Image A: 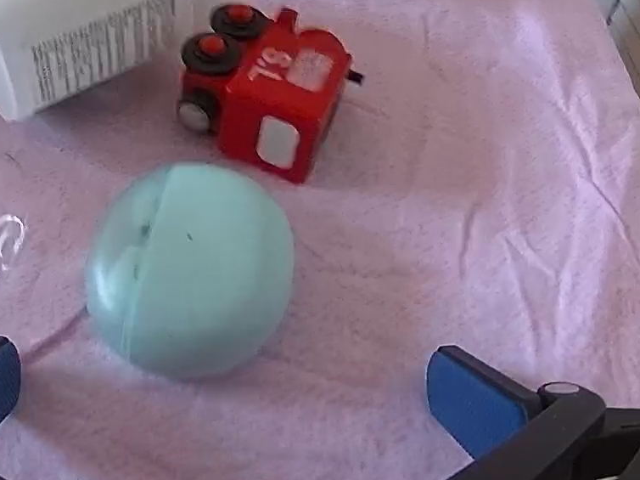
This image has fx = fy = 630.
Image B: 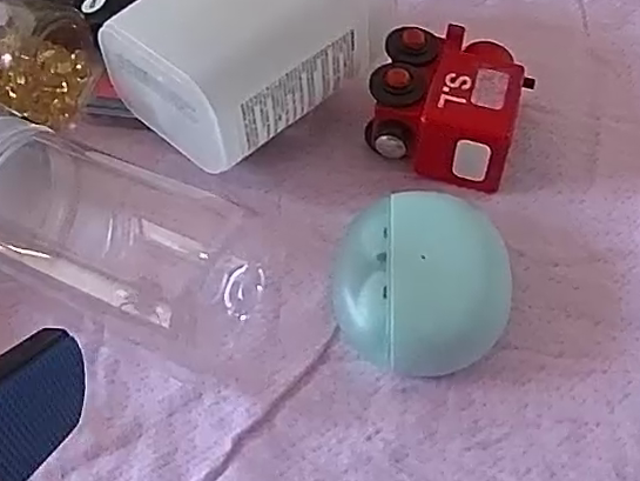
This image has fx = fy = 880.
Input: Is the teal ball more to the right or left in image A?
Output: Left.
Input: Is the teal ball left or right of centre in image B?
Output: Right.
